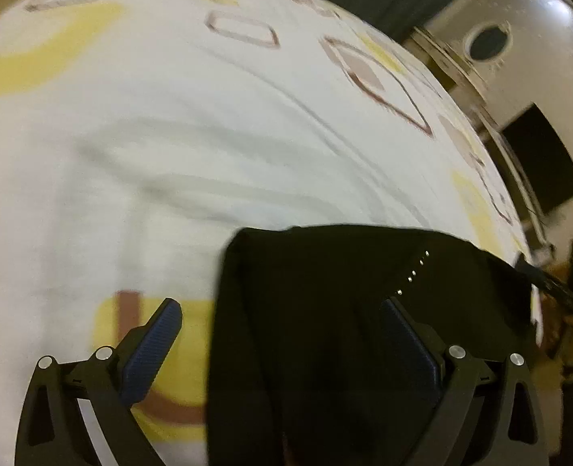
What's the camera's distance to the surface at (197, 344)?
10.5 cm

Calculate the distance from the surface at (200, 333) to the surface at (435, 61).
284.9 cm

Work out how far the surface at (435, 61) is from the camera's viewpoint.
169.7 cm

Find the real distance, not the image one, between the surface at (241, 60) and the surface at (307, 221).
19.5 cm

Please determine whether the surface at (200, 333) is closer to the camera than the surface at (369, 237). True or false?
true

